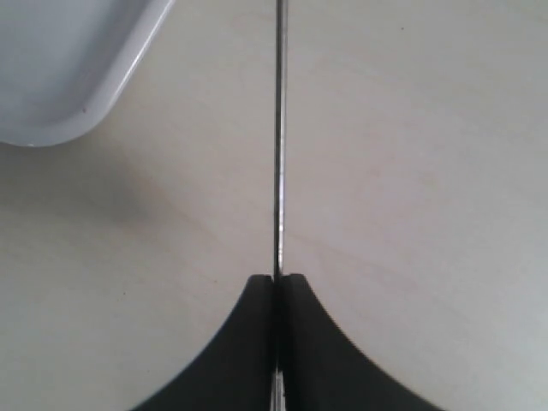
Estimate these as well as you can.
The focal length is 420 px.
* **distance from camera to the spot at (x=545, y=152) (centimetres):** 16.2
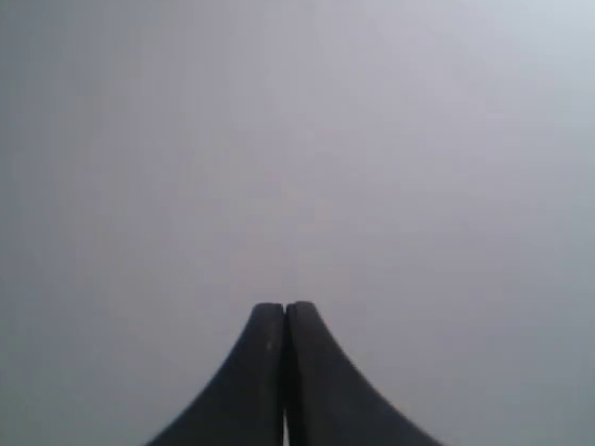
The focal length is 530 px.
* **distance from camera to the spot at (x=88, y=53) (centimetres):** 41.4
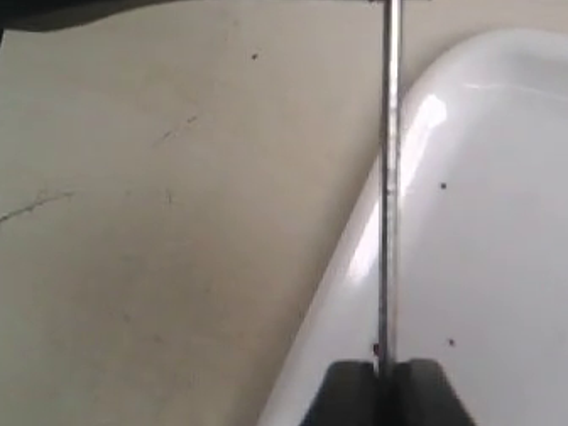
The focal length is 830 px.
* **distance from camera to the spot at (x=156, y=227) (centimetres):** 31.1
